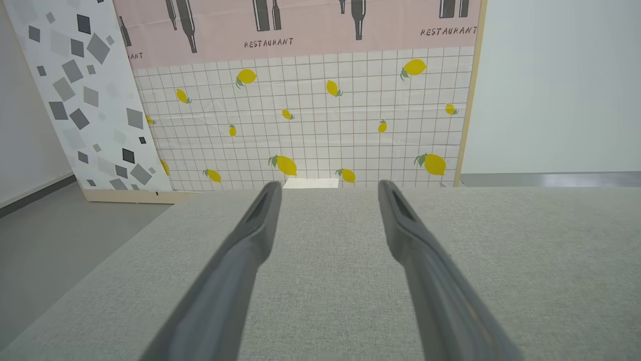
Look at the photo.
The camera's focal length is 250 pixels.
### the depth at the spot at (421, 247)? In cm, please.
9.2 cm

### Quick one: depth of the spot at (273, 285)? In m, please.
0.283 m

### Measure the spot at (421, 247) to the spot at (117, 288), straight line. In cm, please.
38.2 cm

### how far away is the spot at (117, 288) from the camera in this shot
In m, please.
0.305 m

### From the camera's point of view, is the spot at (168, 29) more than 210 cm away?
no

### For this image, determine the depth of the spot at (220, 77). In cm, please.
93.0 cm

